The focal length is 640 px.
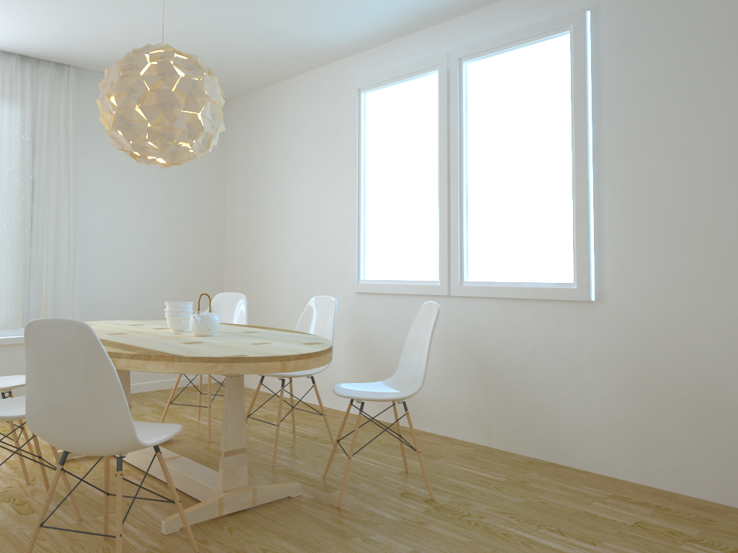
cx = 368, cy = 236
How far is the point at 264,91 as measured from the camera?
574 centimetres

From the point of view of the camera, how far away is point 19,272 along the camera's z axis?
4791 mm

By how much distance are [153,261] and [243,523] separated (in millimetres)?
3435

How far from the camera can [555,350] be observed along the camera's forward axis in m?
3.53

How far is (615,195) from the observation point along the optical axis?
10.9ft

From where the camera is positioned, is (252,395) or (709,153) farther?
(252,395)

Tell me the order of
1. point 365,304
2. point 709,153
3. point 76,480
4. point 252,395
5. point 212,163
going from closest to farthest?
point 709,153
point 76,480
point 365,304
point 252,395
point 212,163

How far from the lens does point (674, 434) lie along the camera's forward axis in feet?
10.0

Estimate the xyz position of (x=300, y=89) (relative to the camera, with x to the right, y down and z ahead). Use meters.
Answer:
(-0.57, -1.23, 5.35)

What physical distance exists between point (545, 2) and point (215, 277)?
3.86 metres

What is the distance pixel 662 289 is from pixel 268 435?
250 centimetres

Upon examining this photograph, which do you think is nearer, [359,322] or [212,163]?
[359,322]

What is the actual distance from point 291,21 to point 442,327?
7.38ft

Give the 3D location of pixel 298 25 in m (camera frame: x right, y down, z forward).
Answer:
(-0.47, -1.42, 4.29)

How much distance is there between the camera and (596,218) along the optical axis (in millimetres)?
3392

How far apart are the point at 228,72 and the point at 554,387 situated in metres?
3.58

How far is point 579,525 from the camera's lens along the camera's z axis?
8.67ft

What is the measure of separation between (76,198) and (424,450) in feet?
11.2

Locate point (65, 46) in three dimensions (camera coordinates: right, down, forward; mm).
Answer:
(-2240, -1401, 4704)

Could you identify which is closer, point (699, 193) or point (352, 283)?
point (699, 193)

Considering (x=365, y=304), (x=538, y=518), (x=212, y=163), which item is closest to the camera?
(x=538, y=518)

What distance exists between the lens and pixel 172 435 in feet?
7.36

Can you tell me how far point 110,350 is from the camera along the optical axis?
259 centimetres
